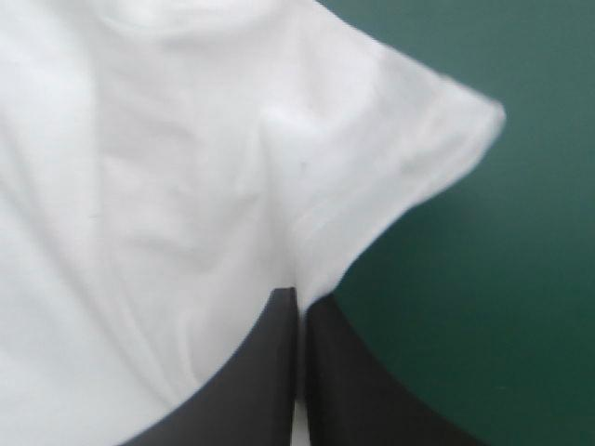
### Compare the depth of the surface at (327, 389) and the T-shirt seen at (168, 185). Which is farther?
T-shirt seen at (168, 185)

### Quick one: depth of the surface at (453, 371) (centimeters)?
18.9

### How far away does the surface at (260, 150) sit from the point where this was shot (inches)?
6.8

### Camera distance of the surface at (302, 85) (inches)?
6.7

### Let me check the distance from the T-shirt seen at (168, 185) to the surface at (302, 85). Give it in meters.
0.066

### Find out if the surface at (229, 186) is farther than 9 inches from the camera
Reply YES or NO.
NO

